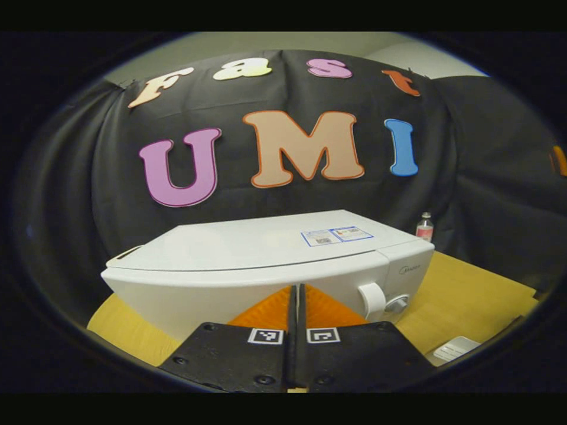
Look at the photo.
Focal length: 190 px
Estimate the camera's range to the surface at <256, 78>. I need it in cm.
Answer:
49.9
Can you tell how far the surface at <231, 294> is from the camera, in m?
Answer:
0.140
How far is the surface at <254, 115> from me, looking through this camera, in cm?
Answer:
52.3
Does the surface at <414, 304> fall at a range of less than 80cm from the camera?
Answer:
yep
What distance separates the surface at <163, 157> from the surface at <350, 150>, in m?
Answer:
0.634
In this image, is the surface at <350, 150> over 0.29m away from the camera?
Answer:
yep
